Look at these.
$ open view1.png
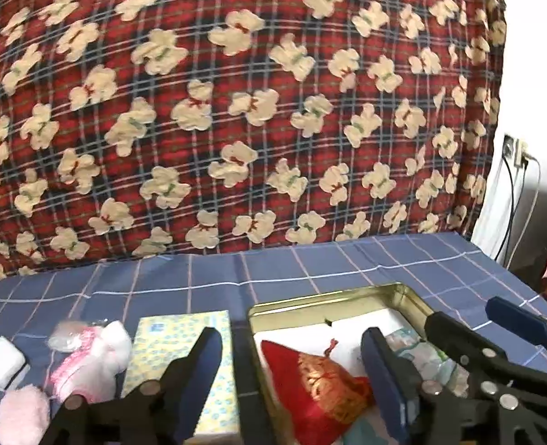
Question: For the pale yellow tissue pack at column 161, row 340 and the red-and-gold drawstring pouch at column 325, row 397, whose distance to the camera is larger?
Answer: The pale yellow tissue pack.

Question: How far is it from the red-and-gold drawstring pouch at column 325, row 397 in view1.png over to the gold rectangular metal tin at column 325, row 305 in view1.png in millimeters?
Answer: 161 mm.

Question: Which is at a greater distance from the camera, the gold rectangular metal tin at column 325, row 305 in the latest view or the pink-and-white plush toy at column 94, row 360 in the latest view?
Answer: The gold rectangular metal tin.

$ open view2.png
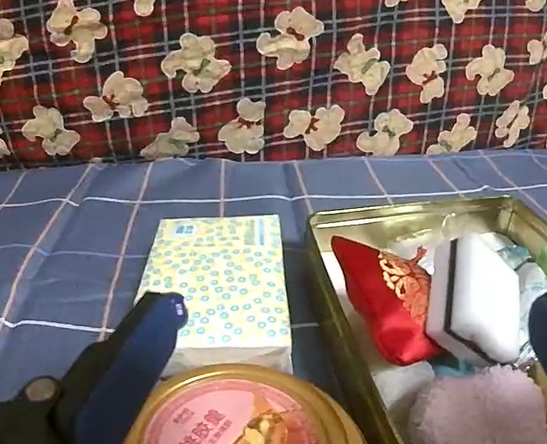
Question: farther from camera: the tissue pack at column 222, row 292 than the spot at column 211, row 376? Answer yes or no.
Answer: Yes.

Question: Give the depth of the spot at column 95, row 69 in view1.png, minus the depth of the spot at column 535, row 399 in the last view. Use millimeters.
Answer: 122 mm.

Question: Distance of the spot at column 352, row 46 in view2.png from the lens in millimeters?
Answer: 484 mm.

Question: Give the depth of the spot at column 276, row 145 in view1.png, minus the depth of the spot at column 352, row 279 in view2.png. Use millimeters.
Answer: 214 mm.

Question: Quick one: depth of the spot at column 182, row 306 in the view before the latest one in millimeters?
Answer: 341 mm.

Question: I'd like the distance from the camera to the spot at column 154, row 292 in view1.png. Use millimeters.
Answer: 366 mm.

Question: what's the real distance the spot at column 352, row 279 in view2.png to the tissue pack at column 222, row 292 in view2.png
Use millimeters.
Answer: 78 mm.

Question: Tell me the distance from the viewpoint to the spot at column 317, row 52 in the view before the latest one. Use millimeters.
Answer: 387 mm.

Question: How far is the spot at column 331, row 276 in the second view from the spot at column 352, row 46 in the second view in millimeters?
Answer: 312 mm.

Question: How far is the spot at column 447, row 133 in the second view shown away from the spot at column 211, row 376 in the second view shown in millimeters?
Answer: 496 mm.

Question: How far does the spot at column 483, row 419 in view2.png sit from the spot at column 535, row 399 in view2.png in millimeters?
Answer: 30 mm.

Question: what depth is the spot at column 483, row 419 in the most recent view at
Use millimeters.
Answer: 169 mm.

